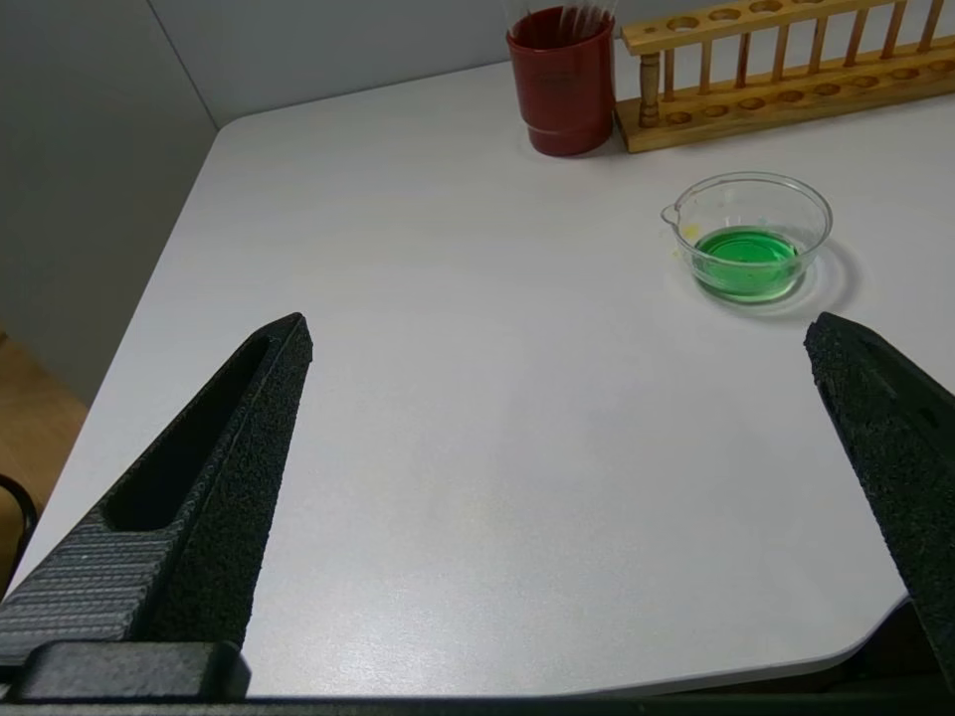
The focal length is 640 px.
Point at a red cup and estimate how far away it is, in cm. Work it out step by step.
Location: (561, 80)
Opposite edges: (514, 79), (613, 79)
Size in pixels = 613 - 514 = 99 px
Physical size ≈ 7.4 cm
Depth = focal length × physical size / size in pixels = 640 × 7.4 / 99 = 47.8 cm
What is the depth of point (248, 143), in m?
0.630
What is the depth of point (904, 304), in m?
0.354
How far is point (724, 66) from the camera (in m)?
0.556
